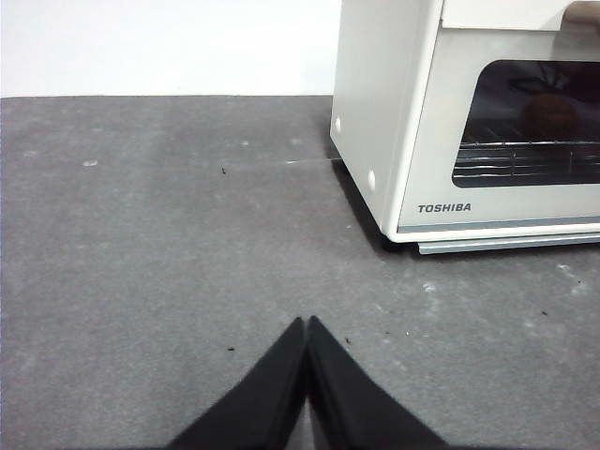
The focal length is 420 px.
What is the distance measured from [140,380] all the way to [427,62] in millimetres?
249

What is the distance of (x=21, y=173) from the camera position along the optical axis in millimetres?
451

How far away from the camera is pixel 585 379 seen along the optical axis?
0.261 m

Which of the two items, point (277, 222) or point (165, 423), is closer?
point (165, 423)

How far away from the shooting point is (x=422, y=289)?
32.4 centimetres

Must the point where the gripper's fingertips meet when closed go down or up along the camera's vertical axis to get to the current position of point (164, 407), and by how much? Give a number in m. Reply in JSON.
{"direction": "down", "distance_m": 0.069}

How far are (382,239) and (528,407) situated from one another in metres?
0.172

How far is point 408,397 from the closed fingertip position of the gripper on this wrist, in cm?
15.0

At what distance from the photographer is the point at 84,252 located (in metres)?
0.343

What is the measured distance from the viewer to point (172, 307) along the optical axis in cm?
29.5

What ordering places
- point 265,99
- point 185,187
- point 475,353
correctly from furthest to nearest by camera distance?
point 265,99 → point 185,187 → point 475,353

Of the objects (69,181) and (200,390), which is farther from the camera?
(69,181)

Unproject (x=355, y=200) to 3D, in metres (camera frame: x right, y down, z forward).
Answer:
(0.050, -0.026, 0.435)

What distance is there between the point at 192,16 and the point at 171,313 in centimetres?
51.3

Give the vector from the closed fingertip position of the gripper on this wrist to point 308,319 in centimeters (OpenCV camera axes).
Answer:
(0.0, 3.5, 16.9)

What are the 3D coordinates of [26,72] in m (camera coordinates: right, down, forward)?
(-0.423, -0.231, 0.643)

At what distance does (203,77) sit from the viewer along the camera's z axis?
690mm

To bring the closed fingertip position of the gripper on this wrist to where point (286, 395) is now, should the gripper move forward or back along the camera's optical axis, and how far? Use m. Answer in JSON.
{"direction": "back", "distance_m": 0.037}

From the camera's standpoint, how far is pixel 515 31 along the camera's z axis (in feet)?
0.820

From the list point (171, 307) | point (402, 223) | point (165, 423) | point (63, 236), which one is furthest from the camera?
point (63, 236)

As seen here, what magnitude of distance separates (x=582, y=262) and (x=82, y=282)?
1.316ft

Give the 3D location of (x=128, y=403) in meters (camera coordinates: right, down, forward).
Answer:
(-0.097, 0.097, 0.234)

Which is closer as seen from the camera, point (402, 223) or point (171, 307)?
point (171, 307)

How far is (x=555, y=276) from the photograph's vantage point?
34.5 cm

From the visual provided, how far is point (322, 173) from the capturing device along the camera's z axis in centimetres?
48.3

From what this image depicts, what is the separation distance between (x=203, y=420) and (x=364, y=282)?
0.260 meters

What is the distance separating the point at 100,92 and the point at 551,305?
67.8 centimetres
